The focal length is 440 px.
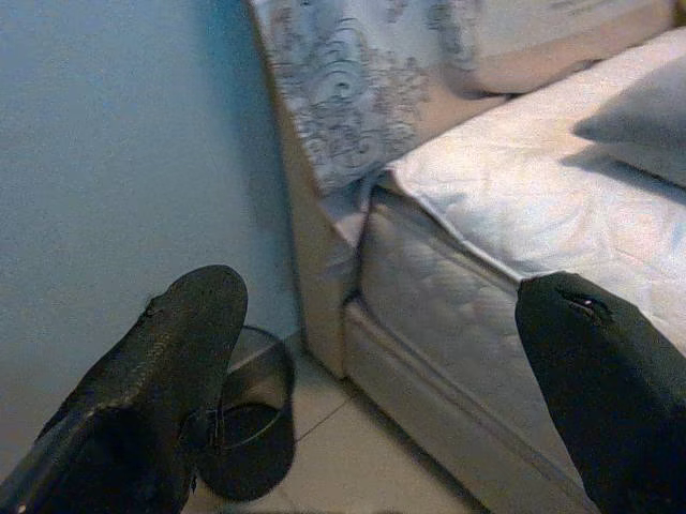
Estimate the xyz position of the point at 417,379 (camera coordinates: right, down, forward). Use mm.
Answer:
(126, 210, 766)

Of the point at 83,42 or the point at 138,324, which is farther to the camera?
the point at 83,42

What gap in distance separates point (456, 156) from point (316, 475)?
64.5 centimetres

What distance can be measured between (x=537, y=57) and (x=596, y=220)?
475 mm

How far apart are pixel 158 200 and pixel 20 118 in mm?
197

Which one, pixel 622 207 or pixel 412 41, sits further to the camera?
pixel 412 41

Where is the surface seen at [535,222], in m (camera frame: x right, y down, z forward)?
(0.232, -0.045, 0.534)

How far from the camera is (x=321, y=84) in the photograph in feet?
1.851

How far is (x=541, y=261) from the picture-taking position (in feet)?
1.672

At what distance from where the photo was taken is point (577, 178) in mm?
570

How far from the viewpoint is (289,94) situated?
57.0cm

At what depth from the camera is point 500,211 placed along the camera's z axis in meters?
0.556

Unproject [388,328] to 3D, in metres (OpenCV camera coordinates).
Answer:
(0.076, 0.121, 0.772)

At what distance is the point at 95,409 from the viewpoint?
0.057 metres

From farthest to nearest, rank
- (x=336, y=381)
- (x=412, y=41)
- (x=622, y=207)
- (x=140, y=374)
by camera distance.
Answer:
(x=336, y=381) > (x=412, y=41) > (x=622, y=207) > (x=140, y=374)

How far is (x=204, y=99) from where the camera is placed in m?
0.642

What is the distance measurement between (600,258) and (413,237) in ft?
0.784

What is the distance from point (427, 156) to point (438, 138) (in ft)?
0.189

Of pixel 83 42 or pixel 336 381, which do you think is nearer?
pixel 83 42

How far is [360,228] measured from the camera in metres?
0.685

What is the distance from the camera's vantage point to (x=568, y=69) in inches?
34.92

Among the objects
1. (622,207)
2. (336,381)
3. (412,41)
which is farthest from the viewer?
(336,381)

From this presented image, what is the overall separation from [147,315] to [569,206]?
561mm
